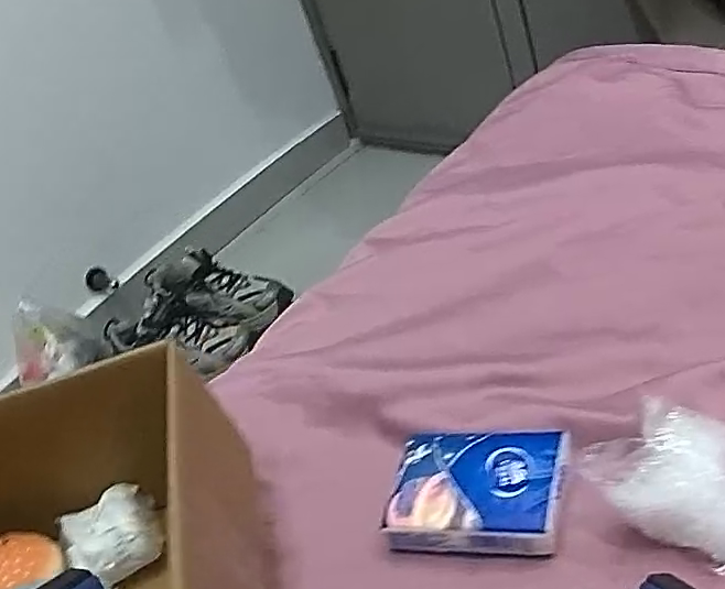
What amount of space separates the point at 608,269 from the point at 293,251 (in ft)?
3.655

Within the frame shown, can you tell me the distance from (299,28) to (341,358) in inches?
52.94

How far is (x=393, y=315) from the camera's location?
45.9cm

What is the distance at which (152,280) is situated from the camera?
132.2 cm

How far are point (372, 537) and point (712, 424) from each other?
0.153 metres

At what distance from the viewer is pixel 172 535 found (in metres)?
0.253

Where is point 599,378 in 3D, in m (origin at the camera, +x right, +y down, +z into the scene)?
(0.111, 0.038, 0.374)

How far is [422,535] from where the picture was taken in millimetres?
327

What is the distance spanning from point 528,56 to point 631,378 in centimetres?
111.0

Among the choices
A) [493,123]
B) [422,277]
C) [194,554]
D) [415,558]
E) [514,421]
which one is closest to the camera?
[194,554]

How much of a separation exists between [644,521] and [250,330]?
3.228 ft

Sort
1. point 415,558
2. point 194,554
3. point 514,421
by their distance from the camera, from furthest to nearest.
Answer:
point 514,421, point 415,558, point 194,554

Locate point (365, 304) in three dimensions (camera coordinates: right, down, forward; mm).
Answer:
(2, 6, 476)

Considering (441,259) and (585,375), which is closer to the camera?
(585,375)

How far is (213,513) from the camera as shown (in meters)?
0.290

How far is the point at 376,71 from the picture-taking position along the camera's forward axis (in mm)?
1643

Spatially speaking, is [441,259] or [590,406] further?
[441,259]

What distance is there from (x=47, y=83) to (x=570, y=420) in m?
1.188

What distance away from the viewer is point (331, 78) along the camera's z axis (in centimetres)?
172.8

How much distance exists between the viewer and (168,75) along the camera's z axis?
1447mm

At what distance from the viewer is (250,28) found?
1.554m

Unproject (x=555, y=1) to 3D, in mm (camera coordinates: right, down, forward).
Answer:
(310, -481, 1258)

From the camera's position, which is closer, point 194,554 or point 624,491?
point 194,554
